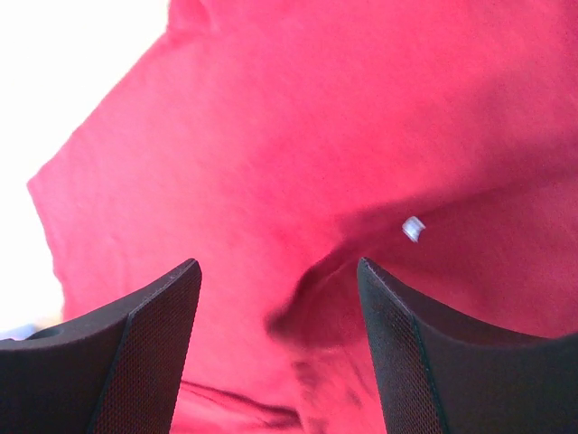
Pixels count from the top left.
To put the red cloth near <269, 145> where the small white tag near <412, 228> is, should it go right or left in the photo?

Right.

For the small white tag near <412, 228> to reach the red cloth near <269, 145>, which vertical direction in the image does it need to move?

Up.

